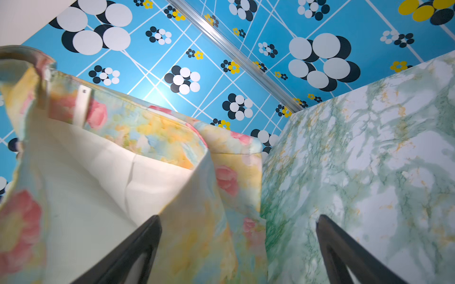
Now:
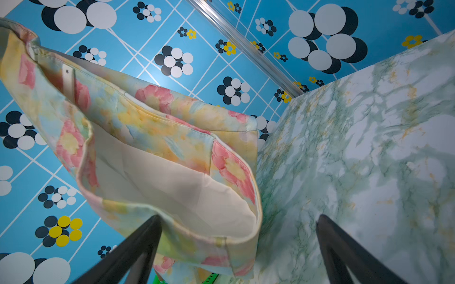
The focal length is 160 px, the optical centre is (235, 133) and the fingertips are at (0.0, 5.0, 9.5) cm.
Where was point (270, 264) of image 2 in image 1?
[283, 271]
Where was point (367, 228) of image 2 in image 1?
[371, 231]
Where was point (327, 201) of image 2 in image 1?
[333, 209]
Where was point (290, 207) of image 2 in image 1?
[298, 216]
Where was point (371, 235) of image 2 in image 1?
[376, 237]
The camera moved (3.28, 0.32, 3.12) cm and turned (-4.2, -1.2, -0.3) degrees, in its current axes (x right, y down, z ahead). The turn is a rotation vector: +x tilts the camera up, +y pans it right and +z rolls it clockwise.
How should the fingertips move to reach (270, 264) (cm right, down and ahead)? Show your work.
In image 1: (283, 271)
Lens distortion: small
With the camera's turn undone = (283, 271) rotated by (4.2, 1.2, 0.3) degrees = (283, 253)
Disparity in x = 283 - 270 = 13 px
Pixels from centre = 283 - 235 = 48 px
Depth = (focal length · move right - pixels from centre · move ahead) / disparity = (160 · 3.28 - 48 · 3.12) / 13 = (524.8 - 149.76) / 13 = 375.04 / 13 = 28.8 cm
Right of the camera ≈ 6.3 cm
Down from the camera ≈ 22.3 cm
From the fingertips = (right, down, depth) - fingertips = (6.3, 22.3, 28.8) - (0.0, 5.0, 9.5) = (6.3, 17.3, 19.3) cm
Is that point where the fingertips would close? no
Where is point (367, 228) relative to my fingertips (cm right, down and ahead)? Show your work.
In image 1: (371, 231)
Lens distortion: small, but non-square pixels can throw off triangulation
Depth by eye ≈ 19.5 cm
Right of the camera ≈ 16.1 cm
Down from the camera ≈ 11.0 cm
From the fingertips = (right, down, depth) - fingertips = (16.1, 11.0, 19.5) - (0.0, 5.0, 9.5) = (16.1, 6.0, 10.0) cm
Is that point where the fingertips would close? no
